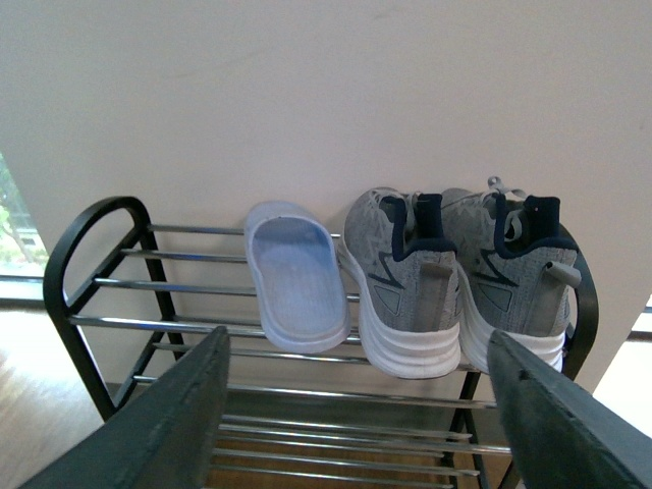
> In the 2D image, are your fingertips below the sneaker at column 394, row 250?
yes
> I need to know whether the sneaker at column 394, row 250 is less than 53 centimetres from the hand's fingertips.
yes
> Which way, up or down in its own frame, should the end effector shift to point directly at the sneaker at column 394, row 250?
down
